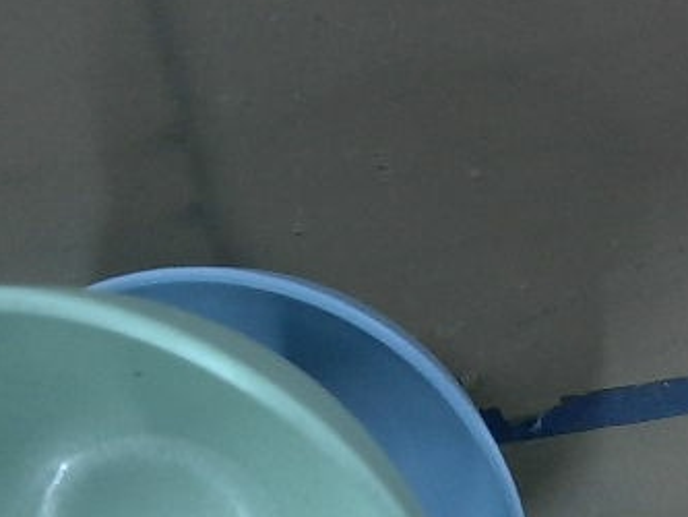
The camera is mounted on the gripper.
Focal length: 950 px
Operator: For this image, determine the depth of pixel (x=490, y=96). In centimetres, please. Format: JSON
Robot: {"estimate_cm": 22.8}
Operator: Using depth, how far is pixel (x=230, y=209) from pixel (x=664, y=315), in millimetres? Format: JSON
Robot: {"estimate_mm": 111}
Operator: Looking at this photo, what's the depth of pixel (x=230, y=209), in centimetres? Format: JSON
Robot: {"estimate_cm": 24.5}
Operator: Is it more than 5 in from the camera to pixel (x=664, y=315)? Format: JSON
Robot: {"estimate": true}
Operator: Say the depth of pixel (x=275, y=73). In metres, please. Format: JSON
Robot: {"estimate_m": 0.237}
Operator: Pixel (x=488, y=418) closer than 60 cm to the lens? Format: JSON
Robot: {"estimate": true}
